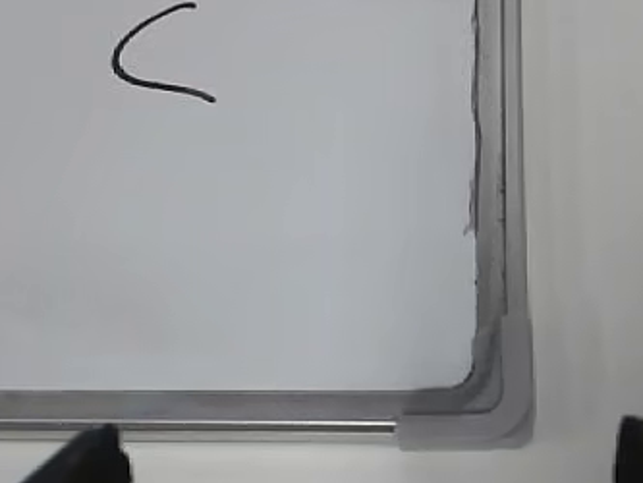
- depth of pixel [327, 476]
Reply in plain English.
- Somewhere near 33.7 cm.
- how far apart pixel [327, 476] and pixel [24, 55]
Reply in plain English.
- roughly 23.6 cm
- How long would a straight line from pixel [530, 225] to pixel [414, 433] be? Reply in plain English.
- Approximately 9.5 cm.
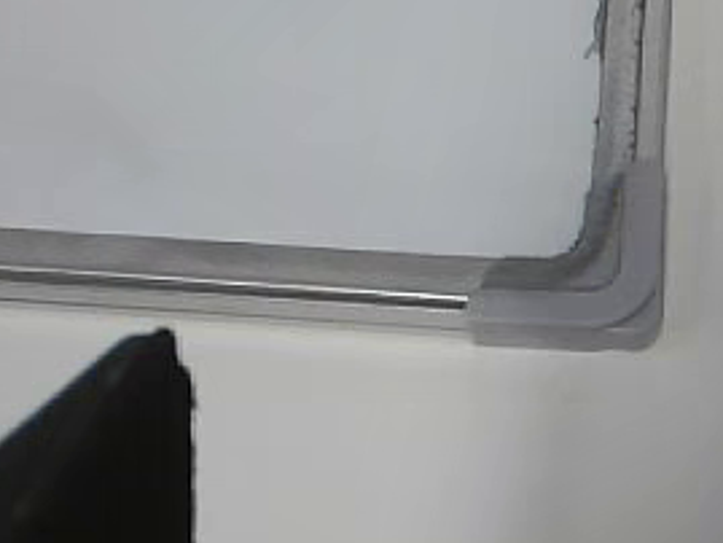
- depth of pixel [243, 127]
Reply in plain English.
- Somewhere near 37.0 cm.
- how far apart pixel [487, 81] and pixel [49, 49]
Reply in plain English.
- roughly 12.9 cm
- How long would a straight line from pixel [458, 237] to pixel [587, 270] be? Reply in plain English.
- Approximately 3.6 cm.
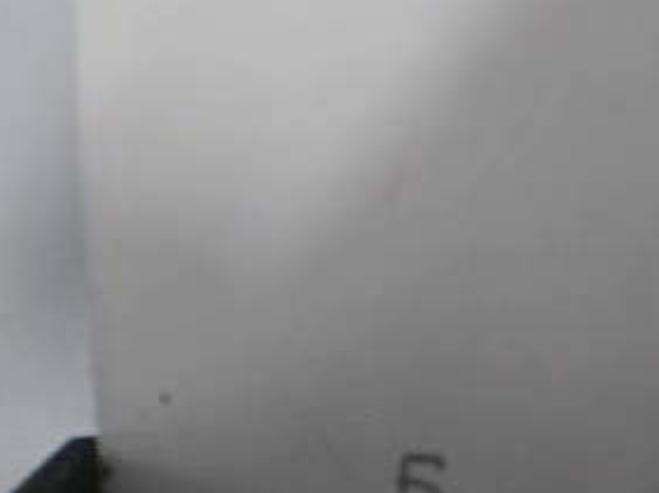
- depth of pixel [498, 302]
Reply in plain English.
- Somewhere near 10.4 cm.
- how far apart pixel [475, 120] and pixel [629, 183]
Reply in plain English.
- roughly 1.5 cm
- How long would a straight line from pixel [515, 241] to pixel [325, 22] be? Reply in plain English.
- Approximately 2.6 cm.
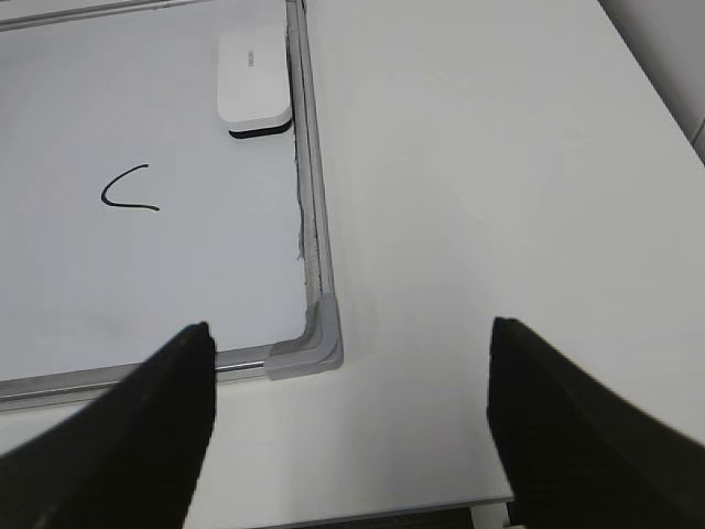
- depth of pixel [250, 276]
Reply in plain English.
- Somewhere near 38.0 cm.
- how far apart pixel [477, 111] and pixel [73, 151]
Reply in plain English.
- roughly 34.9 cm
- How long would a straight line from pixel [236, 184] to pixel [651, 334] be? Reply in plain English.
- Approximately 31.0 cm.
